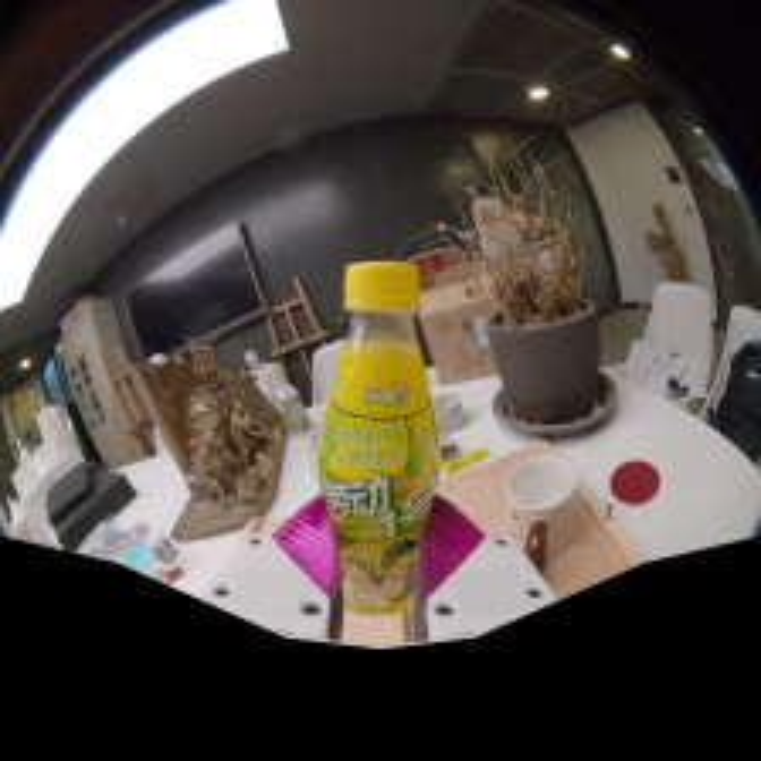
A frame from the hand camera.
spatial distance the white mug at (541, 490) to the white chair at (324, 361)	165.4 cm
